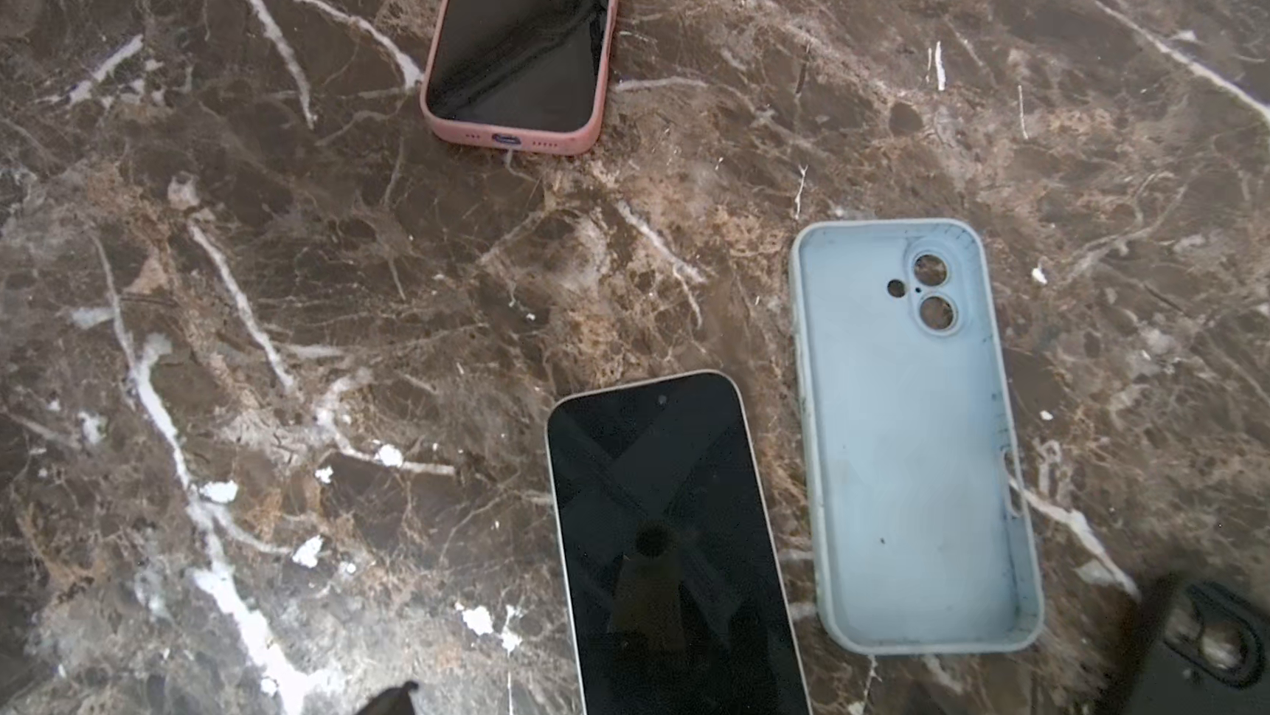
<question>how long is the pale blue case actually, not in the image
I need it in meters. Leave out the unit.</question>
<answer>0.153</answer>
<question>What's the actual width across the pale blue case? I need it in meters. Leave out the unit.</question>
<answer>0.077</answer>
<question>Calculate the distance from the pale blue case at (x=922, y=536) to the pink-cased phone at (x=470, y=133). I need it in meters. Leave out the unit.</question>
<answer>0.229</answer>
